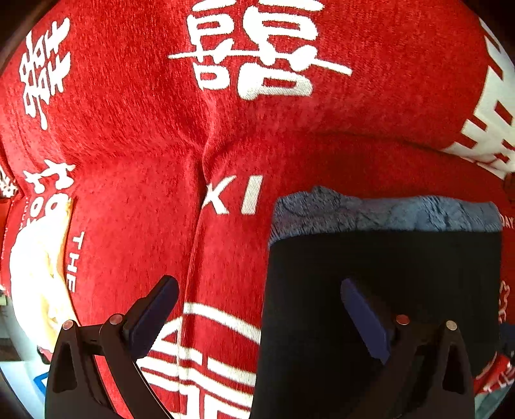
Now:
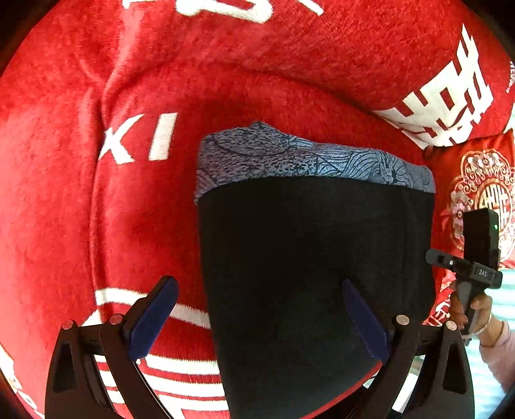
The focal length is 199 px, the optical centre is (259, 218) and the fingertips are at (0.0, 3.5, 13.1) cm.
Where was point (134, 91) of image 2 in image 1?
[227, 156]
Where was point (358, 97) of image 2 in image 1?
[418, 141]
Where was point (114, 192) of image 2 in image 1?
[212, 234]
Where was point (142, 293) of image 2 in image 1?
[222, 311]
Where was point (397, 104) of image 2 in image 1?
[457, 137]
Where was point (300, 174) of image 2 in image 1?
[342, 230]
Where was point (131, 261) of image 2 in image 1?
[218, 286]
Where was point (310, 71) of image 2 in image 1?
[366, 127]
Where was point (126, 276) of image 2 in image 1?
[212, 296]
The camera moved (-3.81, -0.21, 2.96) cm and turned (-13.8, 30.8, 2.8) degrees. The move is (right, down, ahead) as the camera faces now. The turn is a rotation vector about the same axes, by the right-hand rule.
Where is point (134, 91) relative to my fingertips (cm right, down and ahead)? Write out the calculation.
In image 1: (227, 156)
Lens distortion: too large to triangulate
Depth ≈ 13.6 cm
Right of the camera ≈ -12.3 cm
Down from the camera ≈ -12.5 cm
Offset = (right, down, depth) − fingertips = (-12.3, -12.5, 13.6) − (0.0, 3.5, 13.1) = (-12.3, -16.0, 0.5) cm
Between the fingers? no
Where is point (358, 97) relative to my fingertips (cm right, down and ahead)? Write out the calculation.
In image 1: (418, 141)
Lens distortion: too large to triangulate
Depth ≈ 18.6 cm
Right of the camera ≈ 12.1 cm
Down from the camera ≈ -14.8 cm
Offset = (right, down, depth) − fingertips = (12.1, -14.8, 18.6) − (0.0, 3.5, 13.1) = (12.1, -18.3, 5.5) cm
Between the fingers? no
